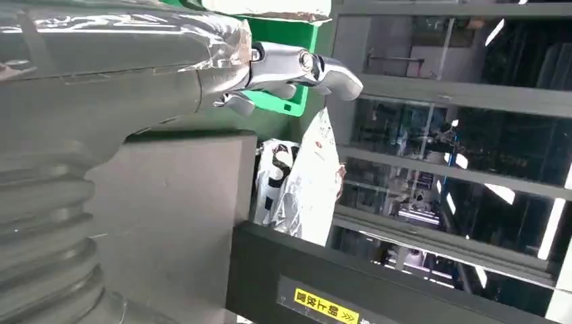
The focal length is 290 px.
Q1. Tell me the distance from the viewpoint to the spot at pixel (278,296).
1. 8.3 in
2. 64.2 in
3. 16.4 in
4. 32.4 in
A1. 3

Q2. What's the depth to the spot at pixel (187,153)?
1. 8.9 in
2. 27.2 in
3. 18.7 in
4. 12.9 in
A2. 4

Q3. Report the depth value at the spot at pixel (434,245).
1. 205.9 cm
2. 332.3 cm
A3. 1

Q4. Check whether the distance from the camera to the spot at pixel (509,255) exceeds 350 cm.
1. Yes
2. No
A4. 2

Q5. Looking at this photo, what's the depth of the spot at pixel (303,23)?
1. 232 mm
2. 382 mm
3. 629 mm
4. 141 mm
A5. 2

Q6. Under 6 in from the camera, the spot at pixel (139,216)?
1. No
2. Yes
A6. 1

